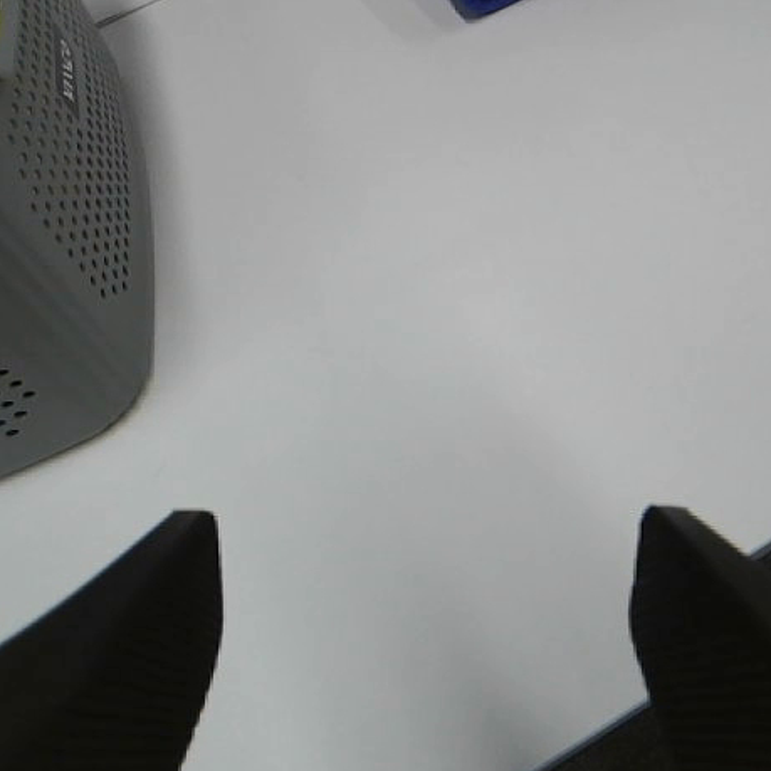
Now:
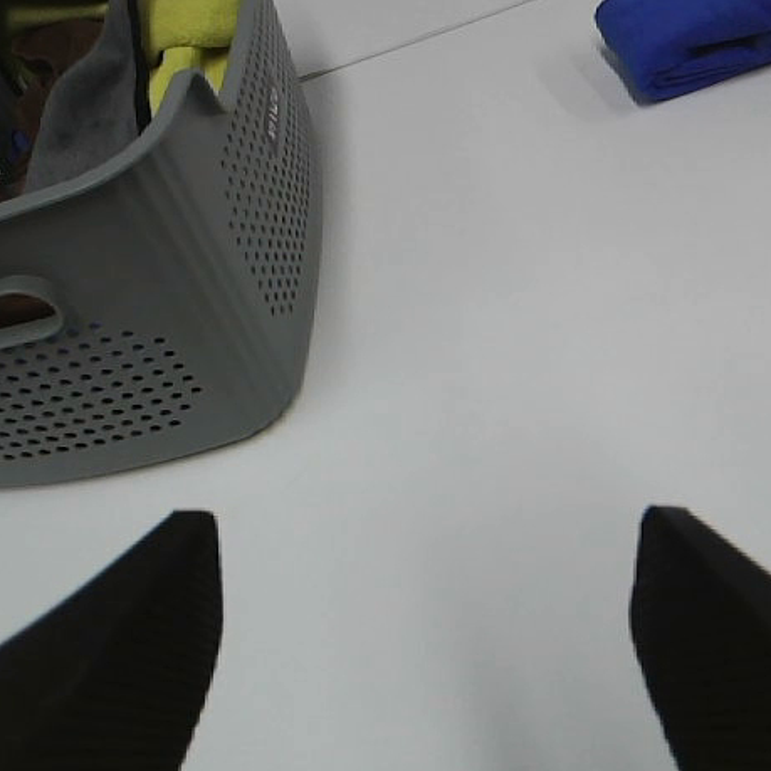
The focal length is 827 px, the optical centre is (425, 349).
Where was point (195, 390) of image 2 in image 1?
[28, 395]
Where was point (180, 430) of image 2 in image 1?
[19, 440]
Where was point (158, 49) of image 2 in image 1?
out of view
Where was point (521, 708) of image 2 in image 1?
[426, 662]
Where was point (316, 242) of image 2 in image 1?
[144, 207]
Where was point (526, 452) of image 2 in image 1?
[399, 403]
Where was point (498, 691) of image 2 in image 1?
[401, 650]
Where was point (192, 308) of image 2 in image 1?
[4, 308]
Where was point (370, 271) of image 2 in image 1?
[209, 231]
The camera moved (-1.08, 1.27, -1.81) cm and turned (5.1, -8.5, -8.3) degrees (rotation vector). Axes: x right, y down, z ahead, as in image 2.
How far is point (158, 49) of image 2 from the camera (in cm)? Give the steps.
In image 1: out of view, so can't triangulate
Estimated depth ≈ 50.5 cm
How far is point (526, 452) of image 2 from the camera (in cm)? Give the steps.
In image 1: (399, 403)
Lens distortion: small
With the camera's turn undone = (399, 403) rotated by (-5.1, 8.5, 8.3) degrees = (509, 483)
Shift in y = 483 - 452 = 31 px
Pixels from centre = 483 - 349 = 134 px
Depth = (focal length · move down - pixels from centre · move ahead) / shift = (827 · 1.27 - 134 · (-1.81)) / 31 = (1050.29 - (-242.54)) / 31 = 1292.83 / 31 = 41.7 cm
